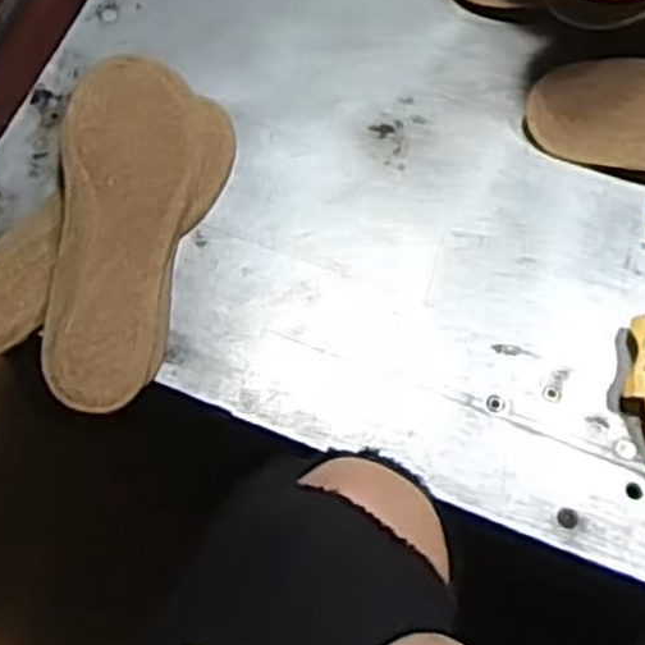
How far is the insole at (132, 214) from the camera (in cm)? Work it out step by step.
Edges: (141, 57), (107, 414)
Actual size ≈ 22.8 cm
Apparent size = √((141 − 107)² + (414 − 57)²) = 359 px
Focal length ≈ 910 px
Depth = focal length × actual size / apparent size = 910 × 22.8 / 359 = 57.8 cm
